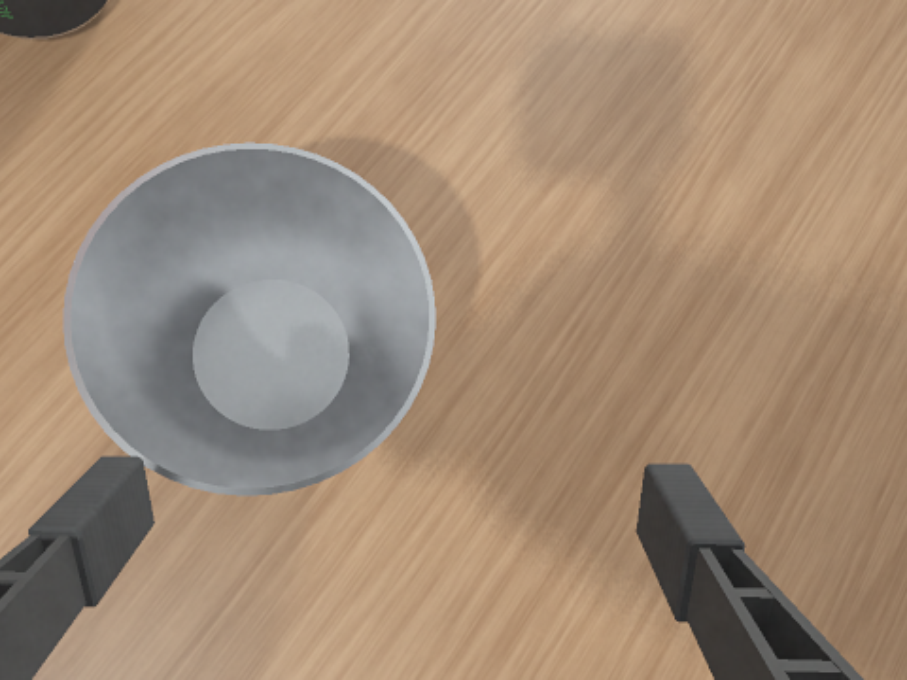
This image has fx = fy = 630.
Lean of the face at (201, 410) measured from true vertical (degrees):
19
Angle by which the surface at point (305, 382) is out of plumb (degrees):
90
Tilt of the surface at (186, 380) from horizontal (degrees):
71
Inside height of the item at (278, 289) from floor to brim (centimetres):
6.0
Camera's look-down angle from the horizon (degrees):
73
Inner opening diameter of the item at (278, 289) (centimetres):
7.9
